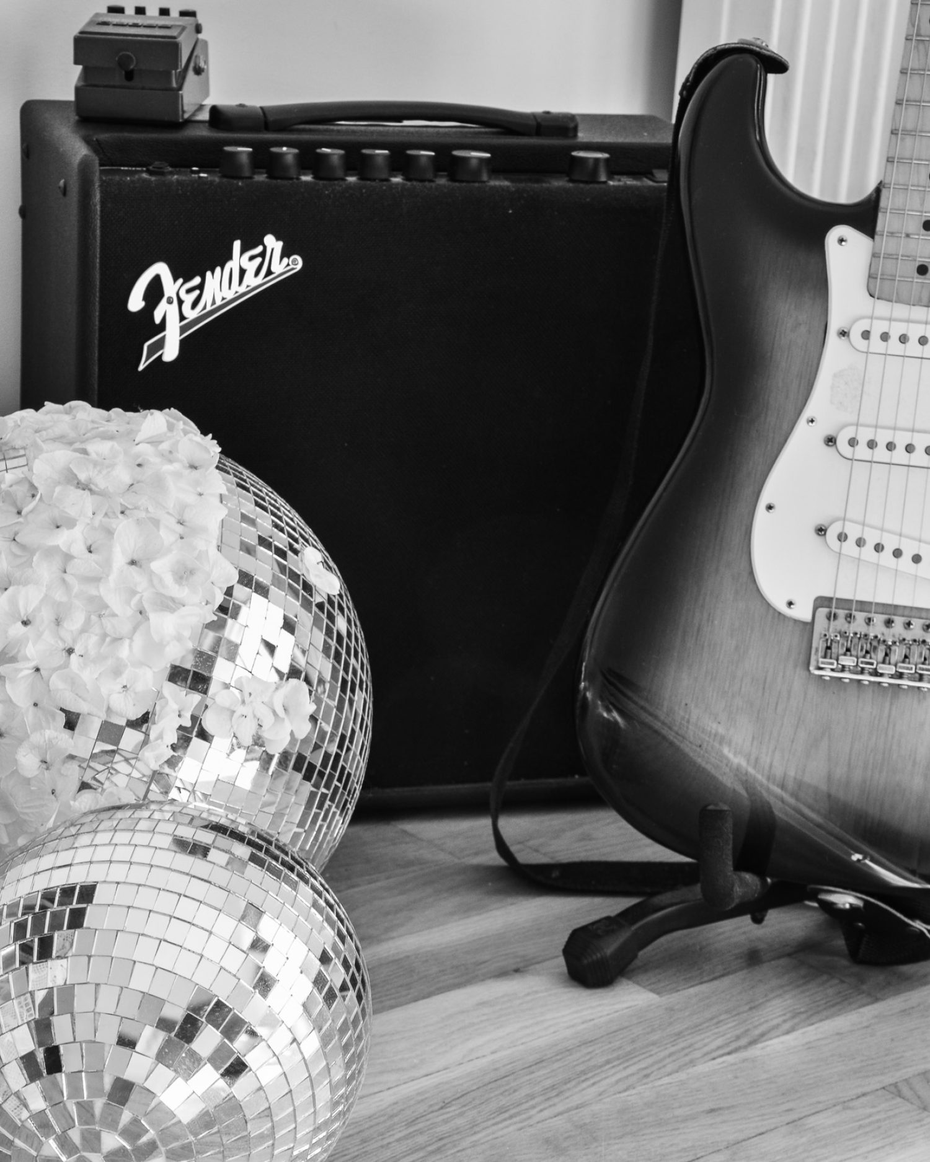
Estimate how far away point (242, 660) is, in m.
1.564
